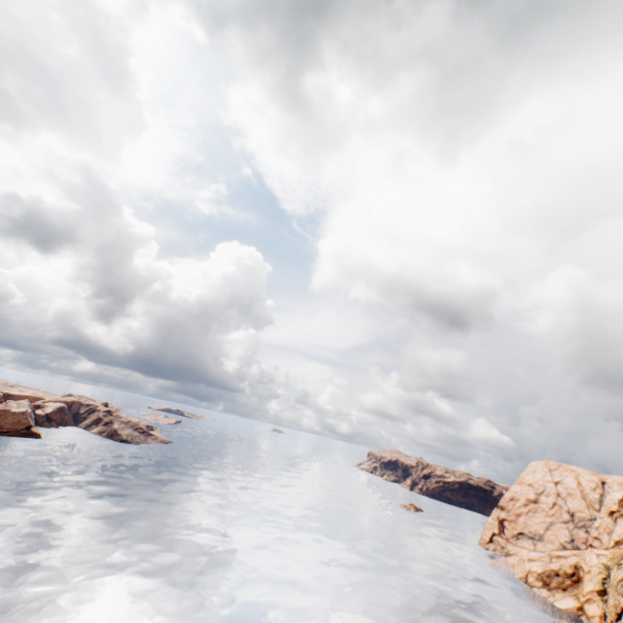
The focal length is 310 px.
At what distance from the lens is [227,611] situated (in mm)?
38156

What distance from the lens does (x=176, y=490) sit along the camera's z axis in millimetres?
78375

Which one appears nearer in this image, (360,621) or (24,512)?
(360,621)

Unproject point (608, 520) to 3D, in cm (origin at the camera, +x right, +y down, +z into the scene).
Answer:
(6856, 4814, 7181)

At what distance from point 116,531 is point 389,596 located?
46.1 m

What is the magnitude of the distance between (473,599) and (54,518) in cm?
7389

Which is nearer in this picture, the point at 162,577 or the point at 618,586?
the point at 162,577

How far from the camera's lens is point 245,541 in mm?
58469

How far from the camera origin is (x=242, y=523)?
2633 inches

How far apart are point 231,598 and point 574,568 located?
2842 inches

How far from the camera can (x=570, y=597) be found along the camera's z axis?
6216 centimetres

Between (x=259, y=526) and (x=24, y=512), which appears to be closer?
(x=24, y=512)

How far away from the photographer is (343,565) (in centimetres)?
5809

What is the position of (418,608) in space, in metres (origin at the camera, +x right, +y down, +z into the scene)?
(16.75, 46.72, 48.94)

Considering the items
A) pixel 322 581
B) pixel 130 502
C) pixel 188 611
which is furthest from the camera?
pixel 130 502

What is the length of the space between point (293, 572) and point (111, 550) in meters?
28.0

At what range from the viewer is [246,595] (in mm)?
42344

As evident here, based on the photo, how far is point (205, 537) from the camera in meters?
56.4

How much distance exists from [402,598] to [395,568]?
11485mm

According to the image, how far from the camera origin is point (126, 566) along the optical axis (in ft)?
140

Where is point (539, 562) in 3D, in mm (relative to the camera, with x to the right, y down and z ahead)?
(52213, 57334, 71250)

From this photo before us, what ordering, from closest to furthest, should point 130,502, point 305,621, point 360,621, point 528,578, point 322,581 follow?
point 305,621 < point 360,621 < point 322,581 < point 130,502 < point 528,578

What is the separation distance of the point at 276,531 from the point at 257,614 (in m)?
29.7
